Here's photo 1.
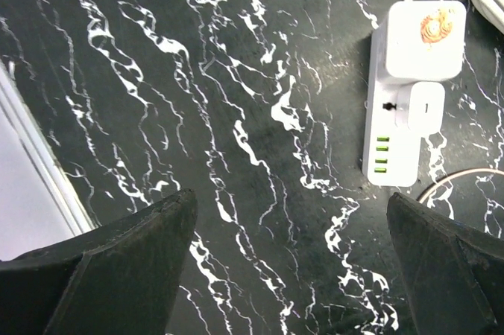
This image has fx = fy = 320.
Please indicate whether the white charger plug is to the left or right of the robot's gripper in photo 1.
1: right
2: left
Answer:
1
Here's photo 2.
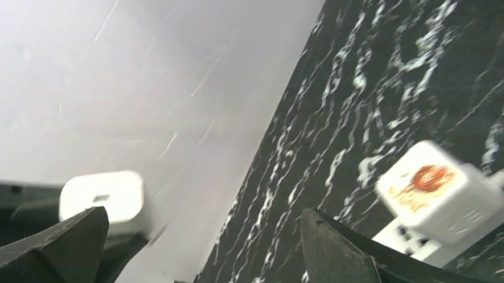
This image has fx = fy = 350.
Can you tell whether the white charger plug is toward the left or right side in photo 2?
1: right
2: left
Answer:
2
